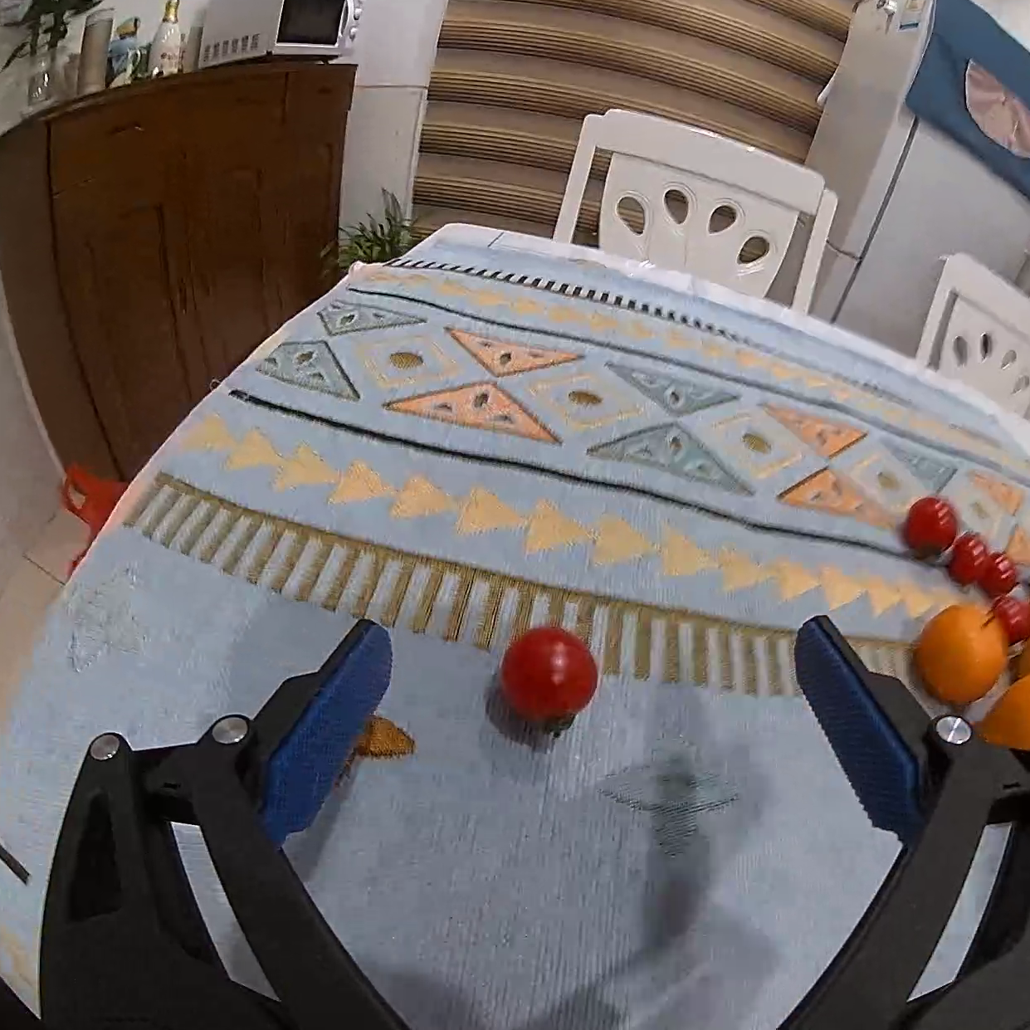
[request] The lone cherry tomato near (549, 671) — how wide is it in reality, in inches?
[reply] 1.1 in, roughly.
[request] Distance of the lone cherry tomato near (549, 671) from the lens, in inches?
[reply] Around 5.1 in.
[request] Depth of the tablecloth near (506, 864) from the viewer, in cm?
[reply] Around 10.7 cm.
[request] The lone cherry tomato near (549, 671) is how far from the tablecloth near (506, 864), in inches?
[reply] Around 2.2 in, point to point.
